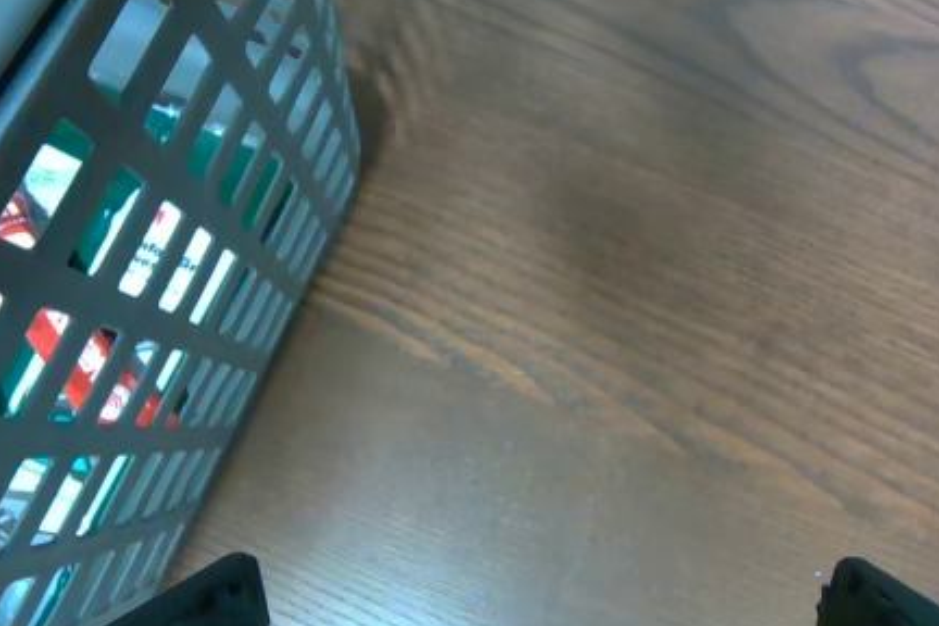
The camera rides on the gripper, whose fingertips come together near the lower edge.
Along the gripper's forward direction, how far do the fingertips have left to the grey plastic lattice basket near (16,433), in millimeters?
Approx. 65 mm.
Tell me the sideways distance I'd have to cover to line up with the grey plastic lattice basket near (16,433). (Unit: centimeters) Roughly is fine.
Left 12 cm.
